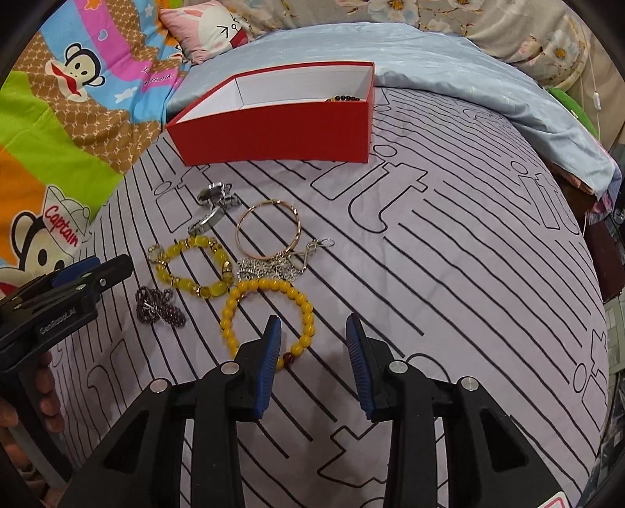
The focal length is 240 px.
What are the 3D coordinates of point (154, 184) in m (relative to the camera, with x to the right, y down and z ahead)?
(-0.214, -0.106, 0.261)

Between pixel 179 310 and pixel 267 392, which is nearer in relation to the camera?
pixel 267 392

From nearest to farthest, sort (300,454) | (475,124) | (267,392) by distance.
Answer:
(267,392) → (300,454) → (475,124)

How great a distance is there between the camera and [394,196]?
0.19 metres

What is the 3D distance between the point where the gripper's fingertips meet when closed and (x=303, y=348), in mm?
21

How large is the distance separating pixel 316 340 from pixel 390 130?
9.75 inches

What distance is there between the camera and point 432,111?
27.0cm

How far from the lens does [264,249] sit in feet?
0.60

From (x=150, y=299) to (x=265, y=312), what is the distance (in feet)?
0.34

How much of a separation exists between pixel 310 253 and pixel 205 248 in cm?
9.3

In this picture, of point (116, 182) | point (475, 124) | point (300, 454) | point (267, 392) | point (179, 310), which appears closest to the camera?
point (267, 392)

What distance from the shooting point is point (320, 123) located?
188 mm

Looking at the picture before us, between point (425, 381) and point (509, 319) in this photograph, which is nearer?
point (425, 381)

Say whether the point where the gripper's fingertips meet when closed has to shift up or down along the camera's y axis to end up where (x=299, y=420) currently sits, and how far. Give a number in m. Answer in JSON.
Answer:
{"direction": "down", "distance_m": 0.055}

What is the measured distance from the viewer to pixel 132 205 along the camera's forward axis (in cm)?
24.6

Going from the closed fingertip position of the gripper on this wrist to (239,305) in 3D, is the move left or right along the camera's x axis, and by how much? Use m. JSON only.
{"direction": "left", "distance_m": 0.053}

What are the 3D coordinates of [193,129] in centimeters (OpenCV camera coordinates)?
(-13.1, -14.6, 21.1)

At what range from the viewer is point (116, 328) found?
164mm

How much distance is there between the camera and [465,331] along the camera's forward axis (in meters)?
0.13

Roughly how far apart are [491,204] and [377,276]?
13.7 cm

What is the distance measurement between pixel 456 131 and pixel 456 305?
23.7 centimetres

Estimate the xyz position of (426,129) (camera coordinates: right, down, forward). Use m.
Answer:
(0.140, -0.166, 0.243)

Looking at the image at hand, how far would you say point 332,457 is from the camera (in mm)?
104

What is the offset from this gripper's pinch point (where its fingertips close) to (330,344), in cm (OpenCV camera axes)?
(0.9, 1.3, 1.3)

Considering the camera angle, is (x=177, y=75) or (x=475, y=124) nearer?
(x=475, y=124)

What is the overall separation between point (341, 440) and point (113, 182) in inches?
20.41

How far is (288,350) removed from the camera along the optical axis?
144 millimetres
